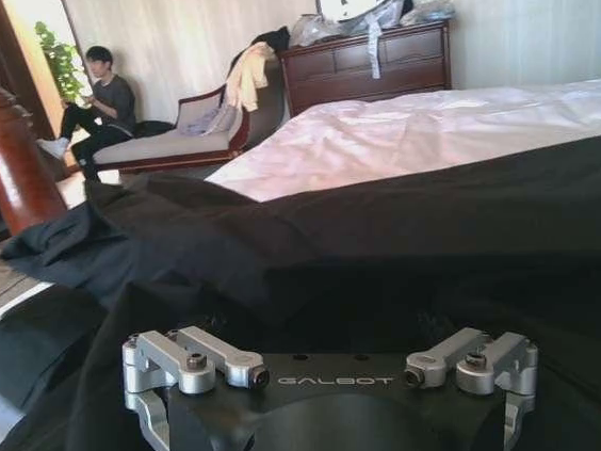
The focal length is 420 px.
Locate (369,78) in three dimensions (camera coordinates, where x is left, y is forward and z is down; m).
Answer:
(-0.480, 2.897, -1.028)

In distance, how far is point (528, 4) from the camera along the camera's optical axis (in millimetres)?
2866

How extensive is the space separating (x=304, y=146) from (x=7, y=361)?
0.831 meters

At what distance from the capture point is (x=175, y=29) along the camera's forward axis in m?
3.674

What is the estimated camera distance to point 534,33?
2.923 m

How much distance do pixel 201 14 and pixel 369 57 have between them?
5.373 feet

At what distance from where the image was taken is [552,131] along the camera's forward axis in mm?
800

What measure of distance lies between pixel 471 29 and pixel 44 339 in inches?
135.47

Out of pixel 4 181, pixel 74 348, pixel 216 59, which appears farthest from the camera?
pixel 216 59

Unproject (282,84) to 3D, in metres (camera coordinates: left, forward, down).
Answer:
(0.142, 3.366, -1.140)

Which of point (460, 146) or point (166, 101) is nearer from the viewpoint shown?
point (460, 146)

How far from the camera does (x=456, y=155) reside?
730mm

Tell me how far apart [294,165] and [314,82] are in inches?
93.02

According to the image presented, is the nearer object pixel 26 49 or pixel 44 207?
pixel 44 207

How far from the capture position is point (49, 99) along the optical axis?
15.459 ft

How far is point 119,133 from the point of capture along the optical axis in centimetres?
368.1

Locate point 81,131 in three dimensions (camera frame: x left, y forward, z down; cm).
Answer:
(187.3, 354.1, -80.4)

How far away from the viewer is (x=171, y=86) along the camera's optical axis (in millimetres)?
3918

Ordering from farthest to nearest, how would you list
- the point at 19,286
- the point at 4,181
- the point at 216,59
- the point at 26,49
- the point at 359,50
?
the point at 26,49, the point at 216,59, the point at 359,50, the point at 19,286, the point at 4,181

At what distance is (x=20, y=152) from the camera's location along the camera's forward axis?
0.672 meters

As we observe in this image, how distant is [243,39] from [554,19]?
7.738 feet

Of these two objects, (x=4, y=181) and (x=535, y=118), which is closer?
(x=4, y=181)

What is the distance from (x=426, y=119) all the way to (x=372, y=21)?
6.509 feet
